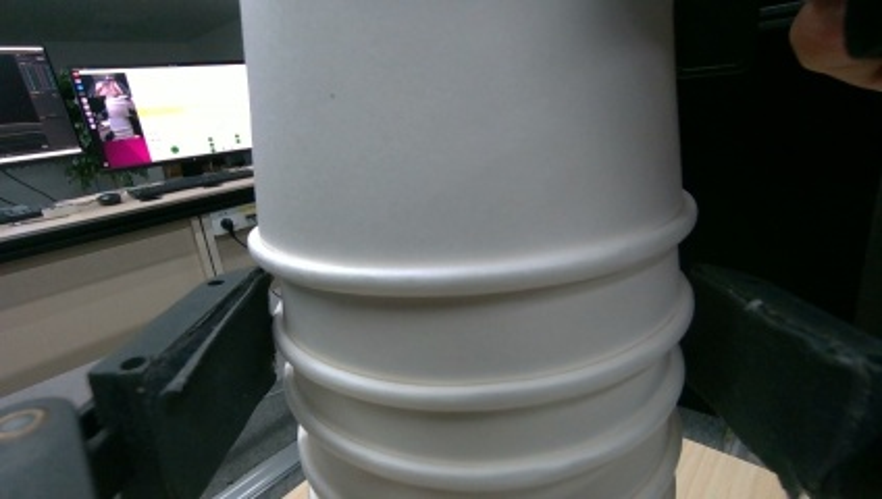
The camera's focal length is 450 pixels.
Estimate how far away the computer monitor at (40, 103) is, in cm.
133.4
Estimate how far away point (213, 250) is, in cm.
141.0
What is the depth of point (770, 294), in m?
0.078
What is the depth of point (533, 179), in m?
0.053
